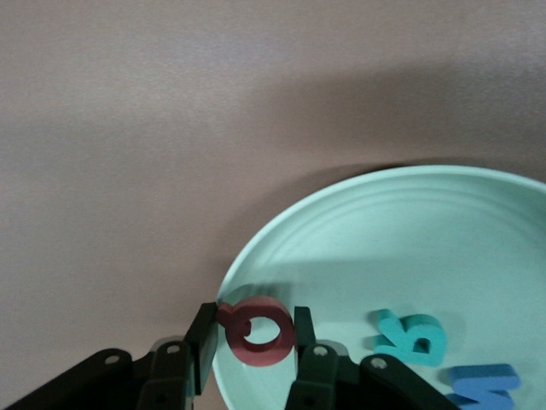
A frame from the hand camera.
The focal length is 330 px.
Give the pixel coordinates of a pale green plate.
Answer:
(359, 255)
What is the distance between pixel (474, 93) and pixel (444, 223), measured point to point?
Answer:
5.8 cm
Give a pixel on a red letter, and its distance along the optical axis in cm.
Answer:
(261, 334), 18.1 cm
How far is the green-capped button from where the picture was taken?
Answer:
I can't find the green-capped button in this picture.
